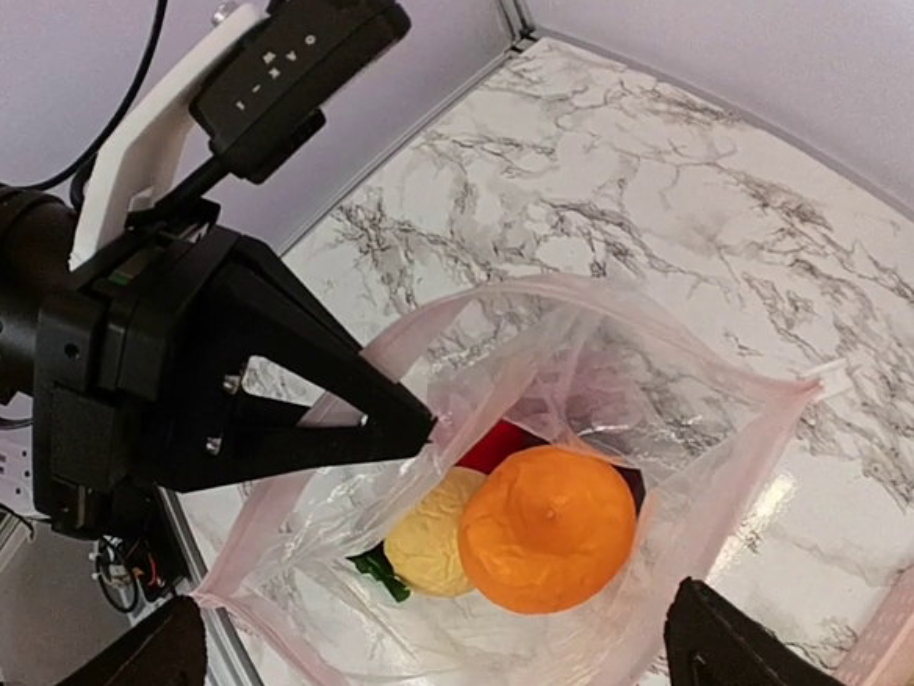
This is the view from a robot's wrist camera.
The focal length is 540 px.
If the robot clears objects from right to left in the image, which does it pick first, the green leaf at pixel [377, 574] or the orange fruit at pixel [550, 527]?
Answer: the orange fruit
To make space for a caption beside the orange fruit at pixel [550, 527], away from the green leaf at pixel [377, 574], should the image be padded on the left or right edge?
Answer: right
